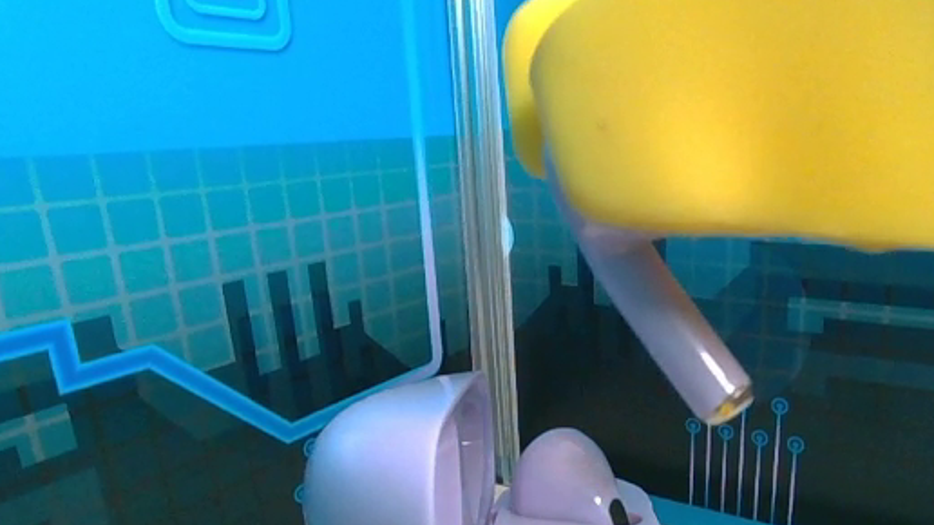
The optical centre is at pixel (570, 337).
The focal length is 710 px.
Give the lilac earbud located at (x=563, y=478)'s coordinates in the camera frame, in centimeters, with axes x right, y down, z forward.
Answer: (-0.1, 1.6, 8.0)
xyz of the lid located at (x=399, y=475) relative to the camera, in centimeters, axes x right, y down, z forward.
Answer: (-1.4, 1.2, 5.9)
